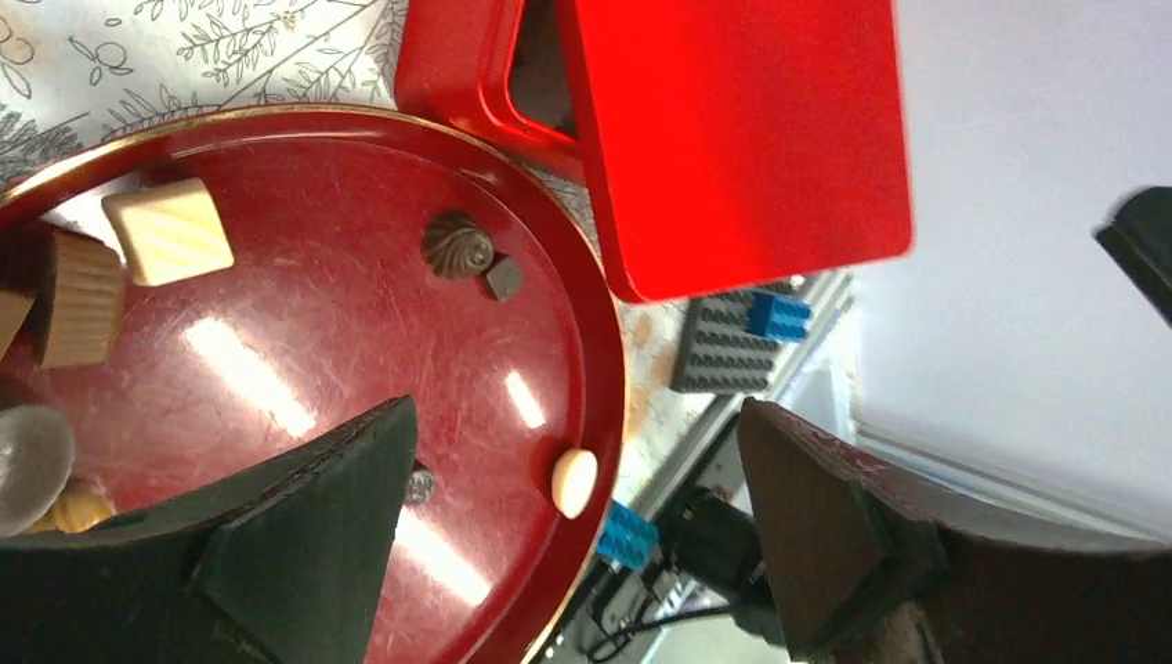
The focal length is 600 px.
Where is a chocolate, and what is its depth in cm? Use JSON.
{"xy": [458, 245], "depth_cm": 24.4}
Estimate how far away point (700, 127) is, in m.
0.23
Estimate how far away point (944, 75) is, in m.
0.43
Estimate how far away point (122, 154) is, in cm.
15.4
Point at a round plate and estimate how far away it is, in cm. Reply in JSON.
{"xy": [266, 346], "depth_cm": 21.1}
